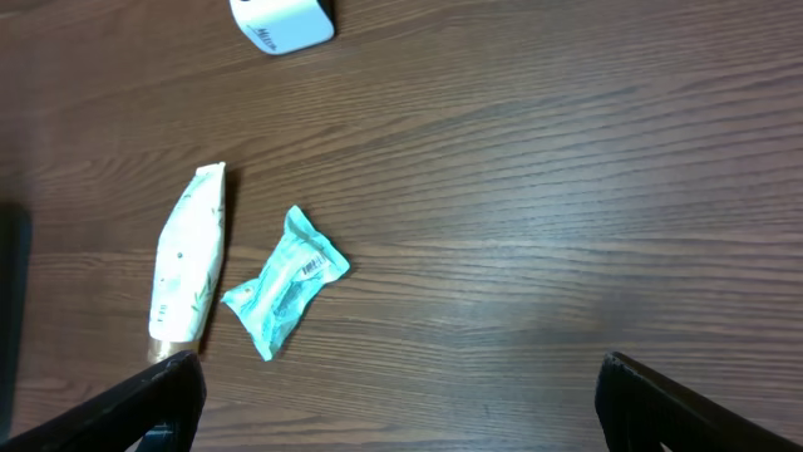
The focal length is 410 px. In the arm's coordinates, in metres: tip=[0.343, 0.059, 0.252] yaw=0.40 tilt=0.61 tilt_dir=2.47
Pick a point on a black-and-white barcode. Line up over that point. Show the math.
Black-and-white barcode: pixel (310, 269)
Spot straight below the gripper: (498, 295)
Gap right in the picture ≈ -0.166 m
Gap up in the picture ≈ 0.021 m
Picture right, in the arm's axes = (cos(yaw), sin(yaw)) = (cos(0.40), sin(0.40)) = (0.921, 0.389)
Picture up, in the arm's axes = (-sin(yaw), cos(yaw)) = (-0.389, 0.921)
Move = gap right × picture right + gap up × picture up = -0.166 × (0.921, 0.389) + 0.021 × (-0.389, 0.921) = (-0.161, -0.045) m
New position = tip + move = (0.343, 0.059) + (-0.161, -0.045) = (0.182, 0.014) m
Length of the move = √((-0.161)² + (-0.045)²) = 0.167 m
Lined up before the move (within 0.02 m)? 0.167 ≥ 0.02, so no
